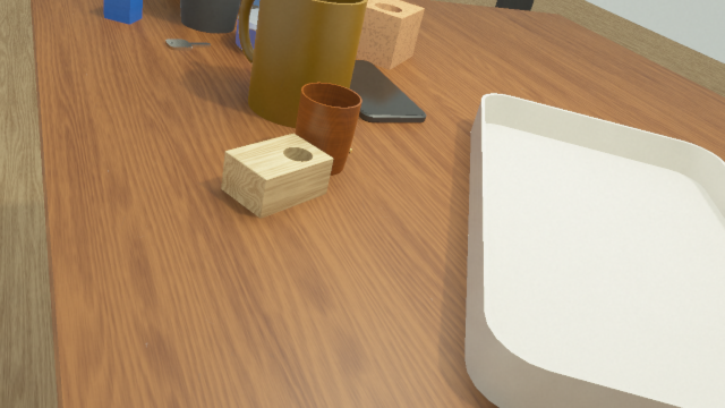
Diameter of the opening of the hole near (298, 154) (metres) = 0.02 metres
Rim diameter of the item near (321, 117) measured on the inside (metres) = 0.04 metres
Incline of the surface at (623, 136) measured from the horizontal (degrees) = 90°
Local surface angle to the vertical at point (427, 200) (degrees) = 90°
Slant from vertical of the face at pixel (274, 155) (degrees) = 90°
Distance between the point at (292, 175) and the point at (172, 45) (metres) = 0.30 metres
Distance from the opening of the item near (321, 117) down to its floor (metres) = 0.06 metres
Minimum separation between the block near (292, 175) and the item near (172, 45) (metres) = 0.24 metres
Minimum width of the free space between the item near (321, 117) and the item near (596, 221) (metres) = 0.10 metres
